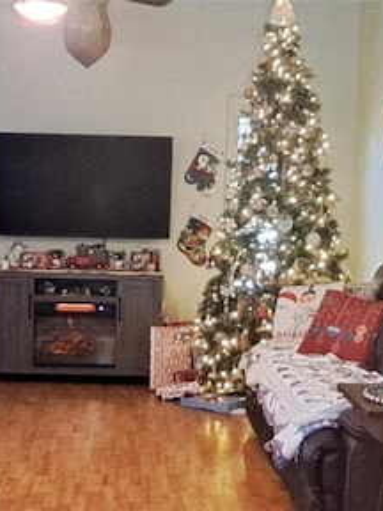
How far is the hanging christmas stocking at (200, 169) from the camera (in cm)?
722.7
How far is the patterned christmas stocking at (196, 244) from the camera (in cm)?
727.0
